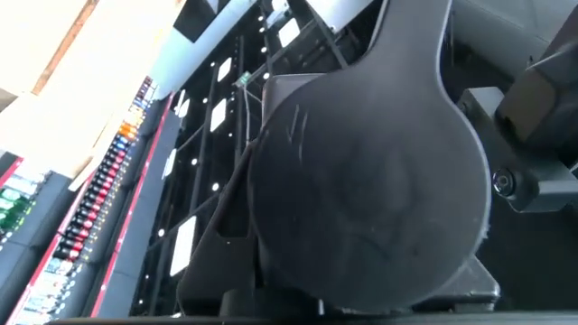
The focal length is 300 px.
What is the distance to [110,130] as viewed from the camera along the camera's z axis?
0.827 meters

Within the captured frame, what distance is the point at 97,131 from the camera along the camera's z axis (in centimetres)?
83.3

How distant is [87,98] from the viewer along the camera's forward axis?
2.945 feet

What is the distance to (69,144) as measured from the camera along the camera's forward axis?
0.748 metres

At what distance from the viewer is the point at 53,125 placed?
2.334 ft

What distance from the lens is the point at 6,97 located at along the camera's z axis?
636 millimetres

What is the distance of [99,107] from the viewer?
907 mm

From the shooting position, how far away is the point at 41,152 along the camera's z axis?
75.4cm
